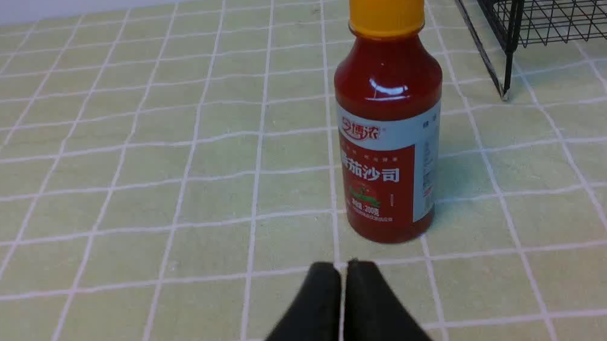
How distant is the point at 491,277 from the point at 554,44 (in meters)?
0.233

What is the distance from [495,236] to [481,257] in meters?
0.017

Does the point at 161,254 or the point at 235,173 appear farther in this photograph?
the point at 235,173

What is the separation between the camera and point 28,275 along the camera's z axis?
313 millimetres

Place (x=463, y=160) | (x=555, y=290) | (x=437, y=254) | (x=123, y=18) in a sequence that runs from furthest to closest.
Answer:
(x=123, y=18) → (x=463, y=160) → (x=437, y=254) → (x=555, y=290)

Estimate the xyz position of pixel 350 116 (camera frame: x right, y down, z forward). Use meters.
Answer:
(0.021, -0.024, 0.246)

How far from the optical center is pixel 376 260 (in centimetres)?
28.7

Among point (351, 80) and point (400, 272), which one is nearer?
point (351, 80)

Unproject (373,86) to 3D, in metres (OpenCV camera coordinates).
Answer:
(0.030, -0.037, 0.233)

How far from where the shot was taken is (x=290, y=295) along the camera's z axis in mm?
279

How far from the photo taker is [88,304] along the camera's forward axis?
0.959ft

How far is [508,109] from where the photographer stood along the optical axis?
1.196ft

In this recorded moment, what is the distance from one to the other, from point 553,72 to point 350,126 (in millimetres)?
218

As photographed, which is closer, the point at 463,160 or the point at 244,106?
the point at 463,160

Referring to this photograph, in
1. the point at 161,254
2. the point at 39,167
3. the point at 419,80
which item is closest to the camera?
the point at 419,80

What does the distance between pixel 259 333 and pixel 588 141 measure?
230 mm

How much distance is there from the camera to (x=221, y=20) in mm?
518

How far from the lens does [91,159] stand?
38.4 cm

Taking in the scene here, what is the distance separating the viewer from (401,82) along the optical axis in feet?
0.759

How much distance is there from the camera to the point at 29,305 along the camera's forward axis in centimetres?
29.7

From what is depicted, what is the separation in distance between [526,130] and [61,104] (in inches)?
13.74

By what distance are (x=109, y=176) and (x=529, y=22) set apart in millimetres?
342

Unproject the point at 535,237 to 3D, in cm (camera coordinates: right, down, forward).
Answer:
(12.3, 3.6, 28.4)
